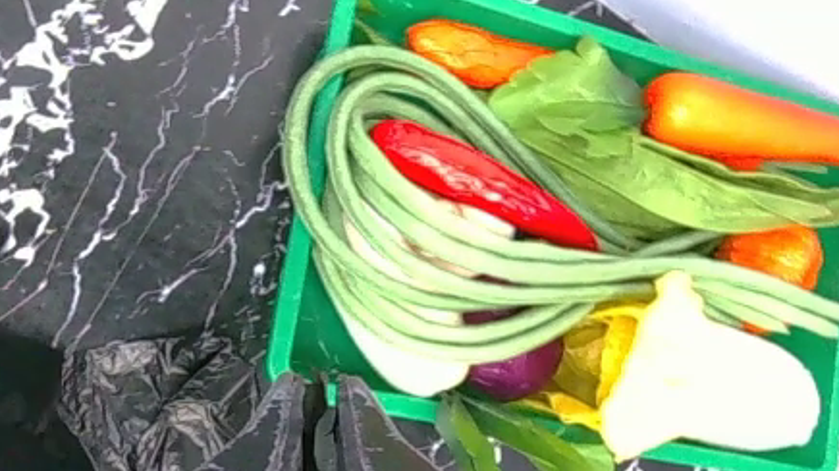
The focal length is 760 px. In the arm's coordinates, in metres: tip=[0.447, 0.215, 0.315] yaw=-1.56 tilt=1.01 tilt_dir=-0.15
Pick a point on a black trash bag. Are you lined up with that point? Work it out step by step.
Black trash bag: pixel (151, 406)
Spot straight below the gripper: (200, 392)
Error right in the image: about -0.028 m
Error up in the image: about -0.008 m
Image right, in the arm's axes = (cos(yaw), sin(yaw)) = (cos(-1.56), sin(-1.56)) = (0.011, -1.000)
Image up, in the arm's axes = (-sin(yaw), cos(yaw)) = (1.000, 0.011)
Move = error right * image right + error up * image up = -0.028 * (0.011, -1.000) + (-0.008) * (1.000, 0.011) = (-0.008, 0.028) m
Target = tip + move = (0.447, 0.215) + (-0.008, 0.028) = (0.439, 0.243) m
Distance to move = sqrt((-0.008)^2 + 0.028^2) = 0.029 m
Lined up (within 0.02 m)? 0.029 >= 0.02, so no
